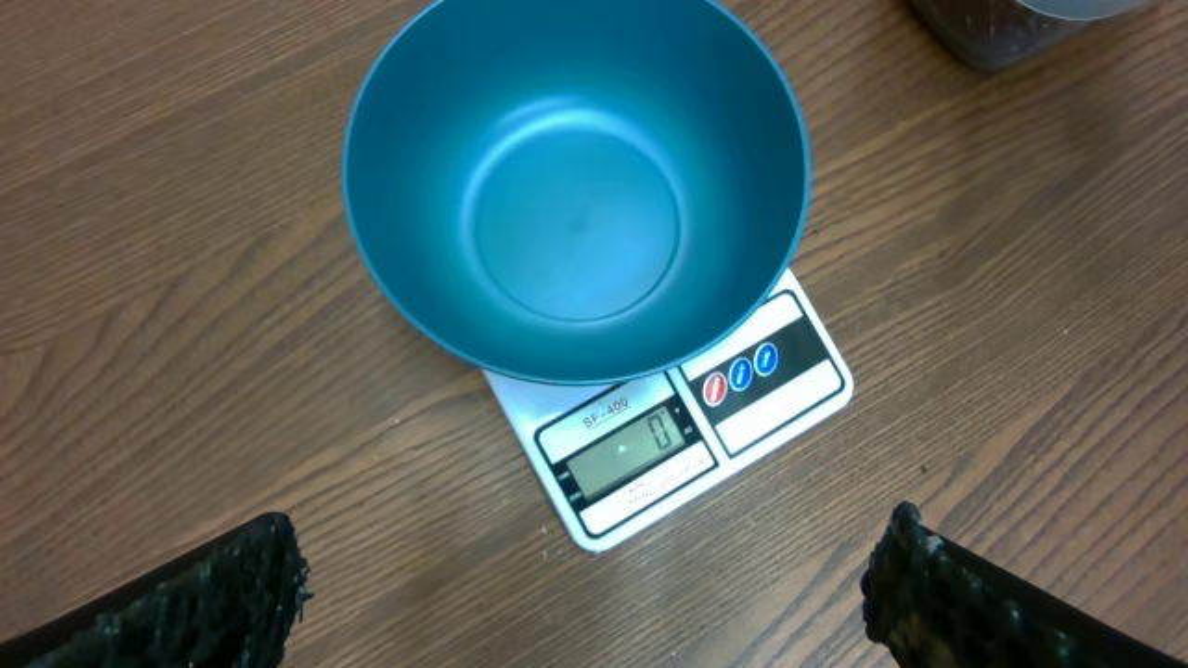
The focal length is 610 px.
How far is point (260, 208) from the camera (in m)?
0.317
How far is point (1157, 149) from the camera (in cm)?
34.0
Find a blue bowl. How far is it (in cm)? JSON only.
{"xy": [576, 151], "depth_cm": 29.2}
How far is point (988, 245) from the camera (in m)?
0.323
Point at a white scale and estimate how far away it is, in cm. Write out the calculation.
Location: (633, 444)
Edges: (535, 467), (817, 318)
Span in pixels = sqrt((817 - 535)^2 + (467 - 318)^2) = 319 px
Physical span ≈ 15.1 cm
Depth = focal length * physical span / span in pixels = 610 * 15.1 / 319 = 28.9 cm
